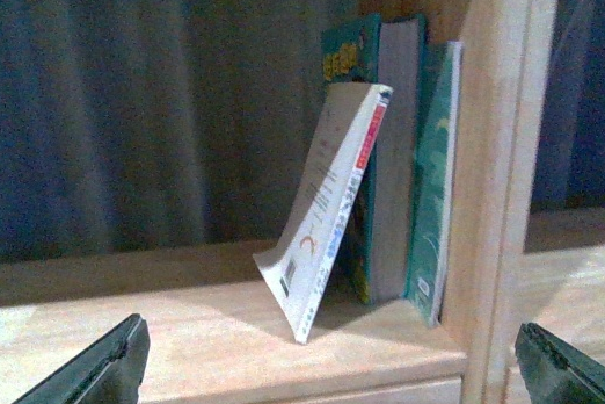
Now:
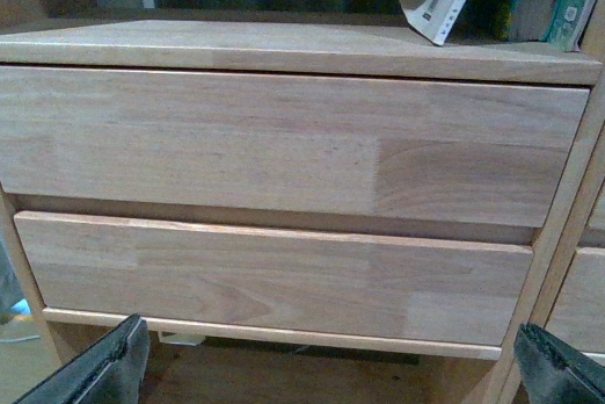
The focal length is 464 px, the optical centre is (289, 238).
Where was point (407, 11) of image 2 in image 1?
[263, 269]
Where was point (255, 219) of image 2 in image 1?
out of view
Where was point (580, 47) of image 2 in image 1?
[440, 322]
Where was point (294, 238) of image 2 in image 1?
out of view
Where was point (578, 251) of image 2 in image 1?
out of view
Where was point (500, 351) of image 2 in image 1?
out of view
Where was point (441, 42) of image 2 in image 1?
[304, 340]
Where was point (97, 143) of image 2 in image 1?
out of view
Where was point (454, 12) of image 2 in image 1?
[311, 309]
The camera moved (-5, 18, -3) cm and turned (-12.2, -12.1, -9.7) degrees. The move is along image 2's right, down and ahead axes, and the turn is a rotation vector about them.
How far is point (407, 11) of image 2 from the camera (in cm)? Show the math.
Match in image 1: (263, 269)
Lens distortion: small
With the camera's turn undone = (263, 269) rotated by (12.2, 12.1, 9.7) degrees = (365, 173)
Parallax in y = 173 − 11 = 162 px
Pixels from centre = 173 − 238 = -65 px
Depth = (focal length × move down − pixels from centre × move ahead) ÷ parallax = (464 × 18 − (-65) × (-3)) ÷ 162 = (8352 − 195) ÷ 162 = 8157 ÷ 162 = 50.4 cm
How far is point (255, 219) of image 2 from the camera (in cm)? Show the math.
Match in image 1: out of view, so can't triangulate
Depth ≈ 47.6 cm
